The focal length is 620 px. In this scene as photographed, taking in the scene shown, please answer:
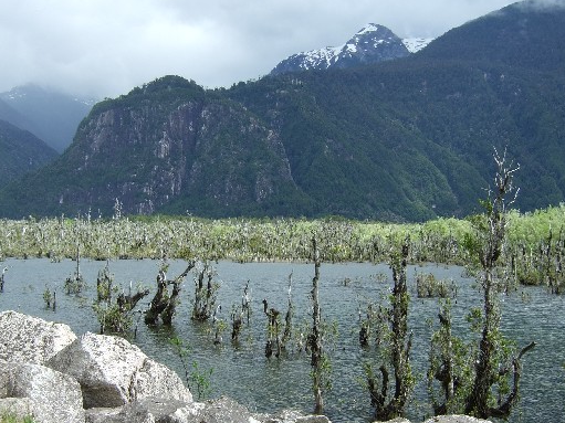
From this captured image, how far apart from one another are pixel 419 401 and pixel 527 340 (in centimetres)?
1911

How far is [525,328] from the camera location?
49432 millimetres

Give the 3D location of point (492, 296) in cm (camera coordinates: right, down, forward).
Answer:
(729, 300, 2210)

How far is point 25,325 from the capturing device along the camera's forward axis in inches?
929

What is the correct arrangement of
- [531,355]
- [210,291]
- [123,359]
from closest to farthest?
[123,359] < [531,355] < [210,291]

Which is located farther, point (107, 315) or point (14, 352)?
point (107, 315)

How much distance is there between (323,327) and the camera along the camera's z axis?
109 ft

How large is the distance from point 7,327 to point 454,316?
133 feet

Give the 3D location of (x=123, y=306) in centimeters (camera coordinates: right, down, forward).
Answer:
(-1166, 699, 4451)

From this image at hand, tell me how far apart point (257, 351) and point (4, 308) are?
85.8 feet

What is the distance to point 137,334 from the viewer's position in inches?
1750

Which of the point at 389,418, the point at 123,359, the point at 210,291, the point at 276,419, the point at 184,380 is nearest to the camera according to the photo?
the point at 276,419

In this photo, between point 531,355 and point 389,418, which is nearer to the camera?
point 389,418

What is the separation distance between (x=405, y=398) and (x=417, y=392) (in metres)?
6.94

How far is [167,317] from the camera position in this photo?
162ft

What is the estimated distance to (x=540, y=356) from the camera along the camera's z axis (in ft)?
128

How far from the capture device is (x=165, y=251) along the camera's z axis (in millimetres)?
50221

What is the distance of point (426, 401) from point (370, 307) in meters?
17.1

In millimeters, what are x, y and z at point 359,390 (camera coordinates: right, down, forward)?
(3728, 8709, 30063)

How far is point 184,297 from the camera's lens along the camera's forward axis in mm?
65249

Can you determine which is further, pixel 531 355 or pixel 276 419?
pixel 531 355

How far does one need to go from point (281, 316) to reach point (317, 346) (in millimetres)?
24312

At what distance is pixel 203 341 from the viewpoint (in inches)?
1664
